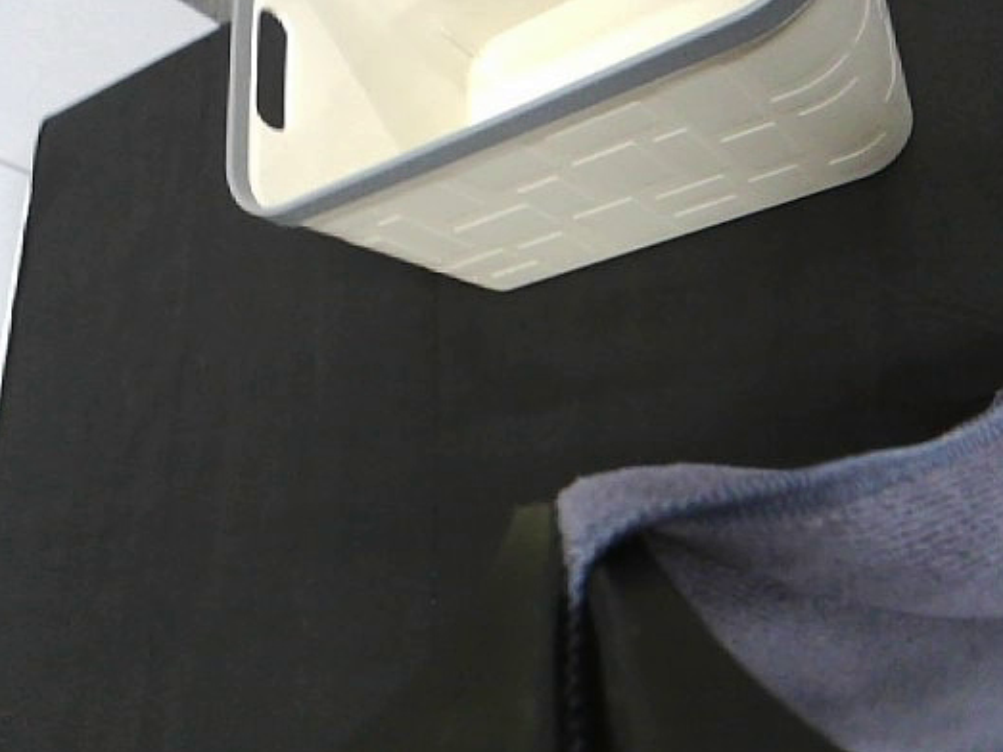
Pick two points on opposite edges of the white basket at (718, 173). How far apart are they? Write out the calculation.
Physical span ≈ 38.8 cm
Edge pixels: (229, 97), (908, 97)
Span in pixels = 908 − 229 = 679 px
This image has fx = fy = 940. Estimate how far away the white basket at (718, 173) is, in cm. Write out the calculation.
Distance from the camera = focal length × physical span / span in pixels = 940 × 38.8 / 679 = 53.7 cm
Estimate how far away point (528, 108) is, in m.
0.434
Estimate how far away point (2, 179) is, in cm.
109.3
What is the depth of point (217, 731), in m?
0.717
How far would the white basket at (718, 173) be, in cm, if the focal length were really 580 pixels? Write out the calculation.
Distance from the camera = focal length × physical span / span in pixels = 580 × 38.8 / 679 = 33.1 cm
